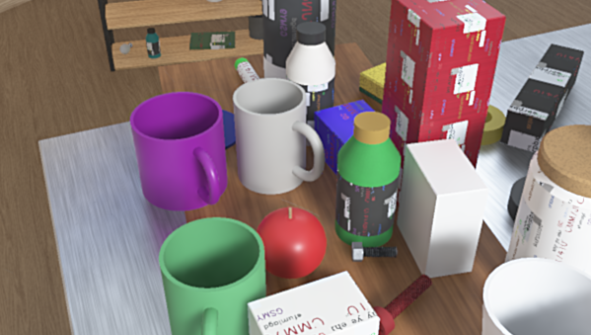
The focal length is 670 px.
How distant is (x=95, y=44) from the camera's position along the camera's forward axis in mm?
2624

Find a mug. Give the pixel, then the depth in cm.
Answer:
[226,307], 44.3 cm

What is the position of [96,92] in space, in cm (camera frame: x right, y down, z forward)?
(-69.9, -26.3, 233.3)

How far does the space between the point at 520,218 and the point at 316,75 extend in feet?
0.842

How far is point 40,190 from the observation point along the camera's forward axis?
6.237 feet

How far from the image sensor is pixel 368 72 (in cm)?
81.7

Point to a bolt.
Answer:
(371,252)

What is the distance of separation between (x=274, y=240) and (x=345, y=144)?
0.104 metres

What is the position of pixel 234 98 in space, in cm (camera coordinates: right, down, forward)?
(-5.9, -6.6, 64.2)

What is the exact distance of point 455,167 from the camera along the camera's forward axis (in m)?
0.554

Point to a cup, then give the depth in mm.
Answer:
[546,323], 488 mm

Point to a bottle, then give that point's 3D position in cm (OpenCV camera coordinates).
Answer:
(367,183), at (6.1, 1.3, 56.5)

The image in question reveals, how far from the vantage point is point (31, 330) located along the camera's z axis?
1.503 m

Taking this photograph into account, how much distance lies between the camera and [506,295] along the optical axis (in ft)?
1.560

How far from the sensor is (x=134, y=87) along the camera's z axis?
7.742 feet

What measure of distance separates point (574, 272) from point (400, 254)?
0.175 m

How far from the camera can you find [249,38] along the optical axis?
2.652 meters

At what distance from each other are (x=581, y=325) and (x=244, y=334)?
23.2 cm
